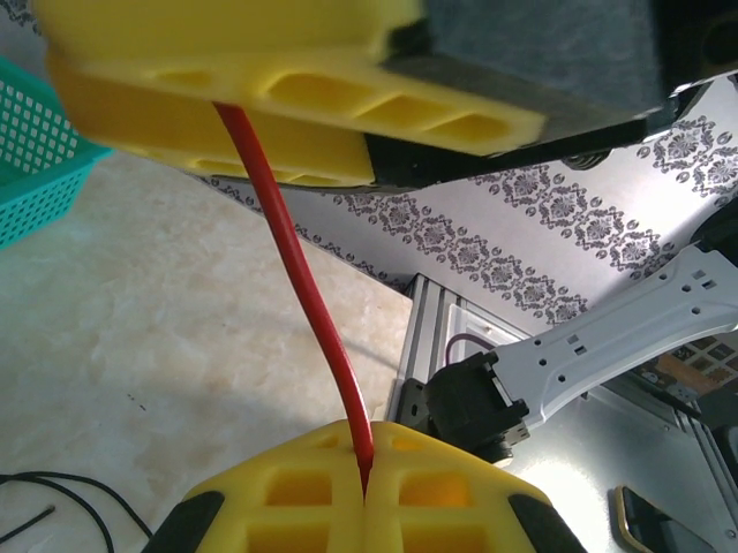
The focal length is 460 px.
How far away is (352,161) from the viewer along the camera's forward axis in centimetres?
10.4

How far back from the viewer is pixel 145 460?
0.35m

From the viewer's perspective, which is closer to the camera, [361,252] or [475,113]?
[475,113]

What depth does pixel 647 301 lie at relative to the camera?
1.146 feet

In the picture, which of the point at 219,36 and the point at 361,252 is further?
the point at 361,252

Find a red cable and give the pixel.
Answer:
(294, 259)

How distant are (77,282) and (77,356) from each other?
0.279ft

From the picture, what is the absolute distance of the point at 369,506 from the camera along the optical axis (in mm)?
61

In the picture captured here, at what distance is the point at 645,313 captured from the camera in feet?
1.14

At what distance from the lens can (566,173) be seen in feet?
1.91

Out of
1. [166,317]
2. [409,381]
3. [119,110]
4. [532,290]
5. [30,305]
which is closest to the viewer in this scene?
[119,110]

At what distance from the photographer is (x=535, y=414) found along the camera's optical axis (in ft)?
1.14

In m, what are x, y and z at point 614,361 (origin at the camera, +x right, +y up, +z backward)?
(0.193, -0.062, -0.343)

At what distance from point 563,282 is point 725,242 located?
330 mm

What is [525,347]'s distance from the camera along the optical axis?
37.2cm

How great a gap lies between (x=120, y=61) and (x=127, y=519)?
0.37 m

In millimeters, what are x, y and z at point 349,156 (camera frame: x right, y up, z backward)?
(-3, 28, -104)

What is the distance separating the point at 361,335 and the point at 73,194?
346 millimetres
